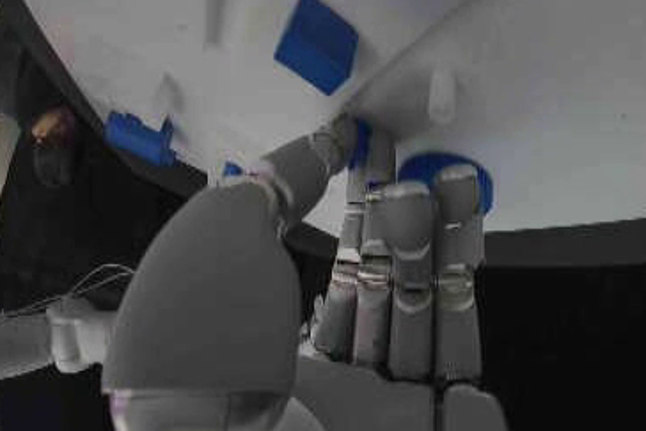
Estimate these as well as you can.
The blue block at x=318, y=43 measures 19 millimeters across.
